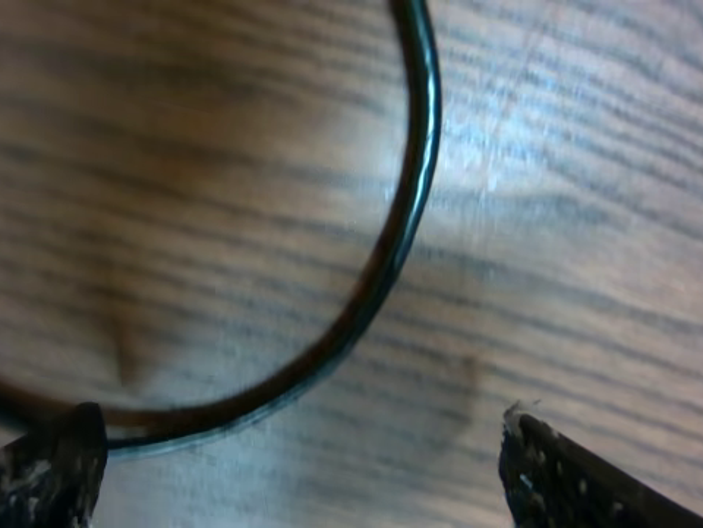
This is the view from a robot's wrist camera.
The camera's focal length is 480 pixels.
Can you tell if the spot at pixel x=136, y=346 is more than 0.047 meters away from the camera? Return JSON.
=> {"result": true}
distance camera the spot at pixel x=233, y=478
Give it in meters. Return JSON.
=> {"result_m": 0.117}
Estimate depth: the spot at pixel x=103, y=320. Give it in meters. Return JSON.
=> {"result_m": 0.101}
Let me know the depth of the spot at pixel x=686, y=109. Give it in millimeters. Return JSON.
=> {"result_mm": 98}
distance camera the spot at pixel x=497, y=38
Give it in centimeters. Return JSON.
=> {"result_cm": 9.0}
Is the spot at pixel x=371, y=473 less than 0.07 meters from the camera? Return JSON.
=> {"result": false}
